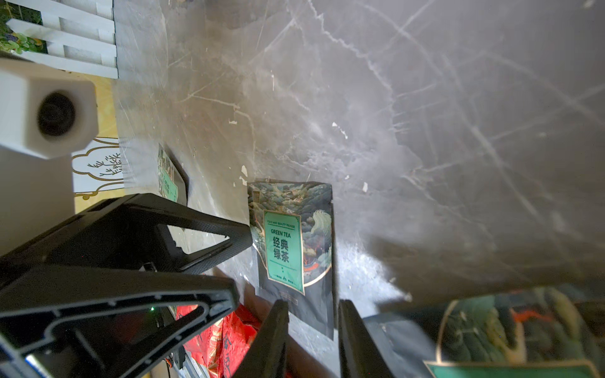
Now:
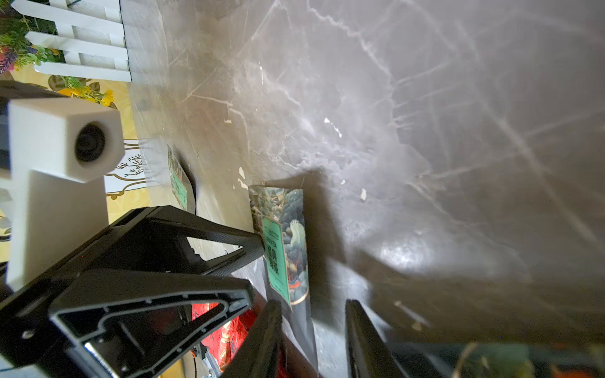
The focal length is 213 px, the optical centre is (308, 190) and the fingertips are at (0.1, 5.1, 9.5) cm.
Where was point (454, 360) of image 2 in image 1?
[439, 319]
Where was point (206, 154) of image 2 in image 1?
[204, 153]
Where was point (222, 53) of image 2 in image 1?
[232, 59]
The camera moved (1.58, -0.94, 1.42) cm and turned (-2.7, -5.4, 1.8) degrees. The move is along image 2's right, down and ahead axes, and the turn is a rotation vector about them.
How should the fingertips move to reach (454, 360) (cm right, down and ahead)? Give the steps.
In image 1: (439, 319)
Lens distortion: small
Without the rotation = (439, 319) rotated by (2.7, 5.4, -1.8) degrees = (468, 309)
Parallax in y = 309 - 360 = -51 px
Pixels from centre = 309 - 190 = 119 px
Depth = (focal length · move down - pixels from centre · move ahead) / parallax = (213 · (-0.94) - 119 · 1.42) / (-51) = (-200.22 - 168.98) / (-51) = -369.2 / (-51) = 7.2 cm
Right of the camera ≈ 4.9 cm
Down from the camera ≈ 5.4 cm
Offset = (right, down, depth) - fingertips = (4.9, 5.4, 7.2) - (0.1, 5.1, 9.5) = (4.8, 0.3, -2.3) cm
Would closing now pinch that exact spot? maybe
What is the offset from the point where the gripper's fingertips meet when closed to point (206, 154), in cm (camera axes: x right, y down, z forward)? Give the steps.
In image 1: (204, 153)
Lens distortion: small
Without the rotation = (204, 153) rotated by (2.7, 5.4, -1.8) degrees = (226, 147)
Parallax in x = 226 - 206 = 20 px
Pixels from centre = 226 - 308 = -82 px
Depth = (focal length · move right - pixels from centre · move ahead) / parallax = (213 · 1.58 - (-82) · 1.42) / 20 = (336.54 - (-116.44)) / 20 = 452.98 / 20 = 22.6 cm
Right of the camera ≈ -10.9 cm
Down from the camera ≈ -3.5 cm
Offset = (right, down, depth) - fingertips = (-10.9, -3.5, 22.6) - (0.1, 5.1, 9.5) = (-11.0, -8.6, 13.1) cm
Would closing now pinch that exact spot? no
